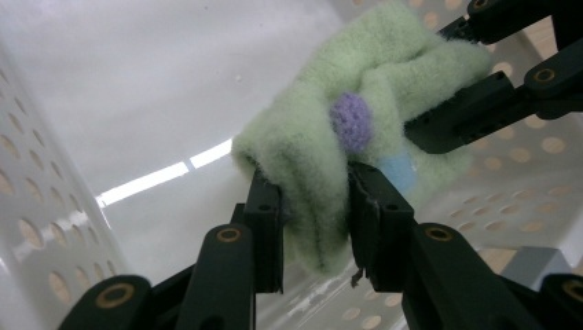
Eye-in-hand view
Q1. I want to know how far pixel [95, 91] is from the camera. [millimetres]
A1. ~153 mm

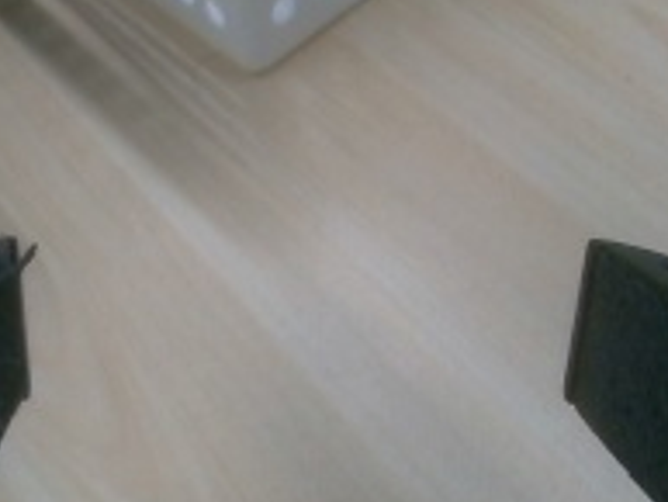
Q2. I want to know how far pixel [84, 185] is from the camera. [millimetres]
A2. ~216 mm

